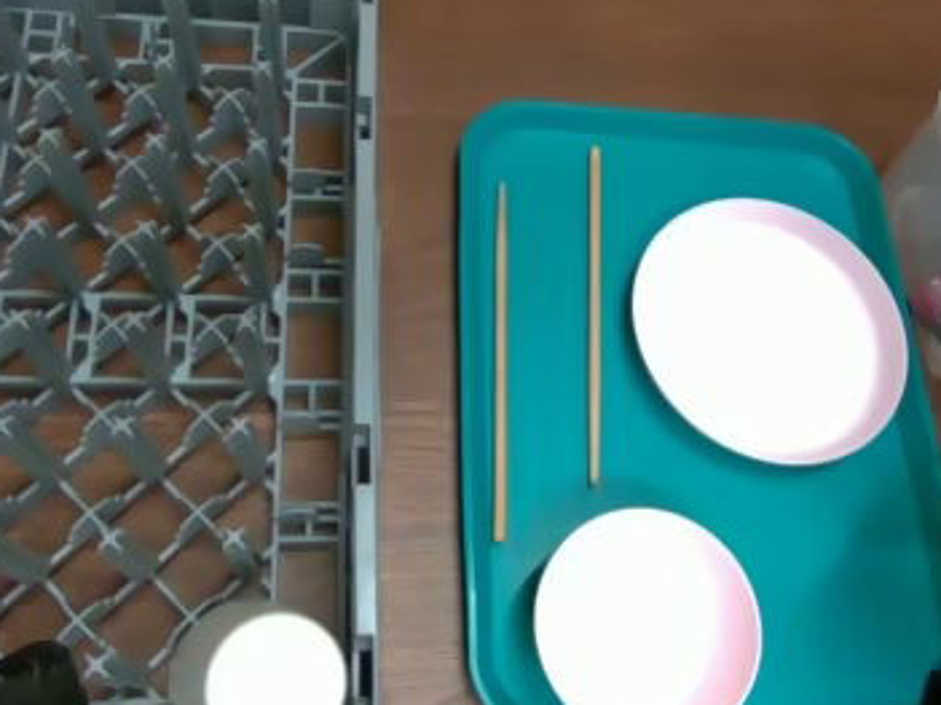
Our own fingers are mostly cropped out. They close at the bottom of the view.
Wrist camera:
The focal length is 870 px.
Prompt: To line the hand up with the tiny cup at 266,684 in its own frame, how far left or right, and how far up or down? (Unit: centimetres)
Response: 9.4 cm left and 18.9 cm down.

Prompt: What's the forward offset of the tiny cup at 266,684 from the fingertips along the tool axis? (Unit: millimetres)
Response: 187 mm.

